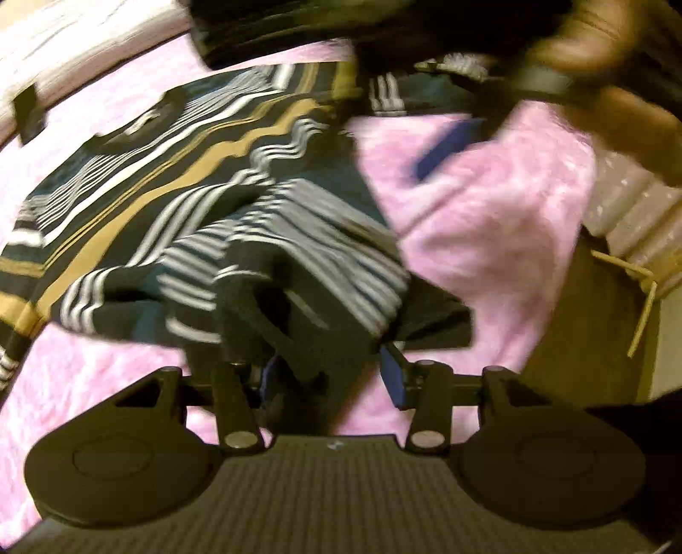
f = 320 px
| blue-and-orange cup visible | False. |
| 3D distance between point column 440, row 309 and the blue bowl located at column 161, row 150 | No blue bowl visible. |
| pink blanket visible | True. |
